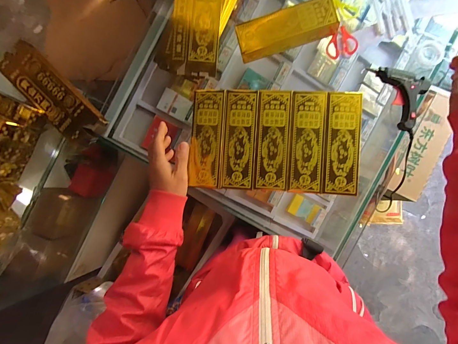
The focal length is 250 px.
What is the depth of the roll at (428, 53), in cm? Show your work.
Endpoints: (430, 39), (431, 68)
Physical span: about 5.7 cm
Span in pixels = sqrt((431 - 430)^2 + (68 - 39)^2) = 29 px
Depth = focal length * physical span / span in pixels = 250 * 5.7 / 29 = 49.1 cm
